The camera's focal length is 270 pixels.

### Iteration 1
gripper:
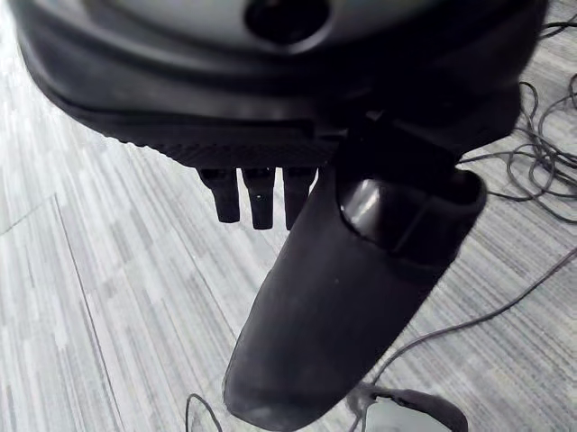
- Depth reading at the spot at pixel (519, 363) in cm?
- 48.8cm
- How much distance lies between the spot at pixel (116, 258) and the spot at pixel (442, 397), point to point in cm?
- 98.8cm
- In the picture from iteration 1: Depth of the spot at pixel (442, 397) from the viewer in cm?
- 50.0cm

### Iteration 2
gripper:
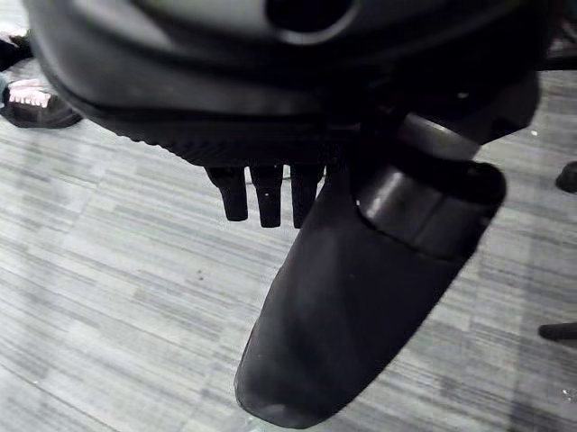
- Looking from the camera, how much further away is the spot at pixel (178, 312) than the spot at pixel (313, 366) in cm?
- 58.9cm
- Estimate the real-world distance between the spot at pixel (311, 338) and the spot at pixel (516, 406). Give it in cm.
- 76.6cm
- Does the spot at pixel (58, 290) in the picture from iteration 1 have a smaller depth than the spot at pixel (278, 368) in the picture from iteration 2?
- No
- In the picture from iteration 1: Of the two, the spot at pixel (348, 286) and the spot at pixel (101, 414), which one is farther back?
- The spot at pixel (101, 414)
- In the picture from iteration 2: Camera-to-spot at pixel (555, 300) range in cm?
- 63.4cm
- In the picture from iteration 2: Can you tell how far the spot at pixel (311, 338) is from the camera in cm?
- 7.4cm
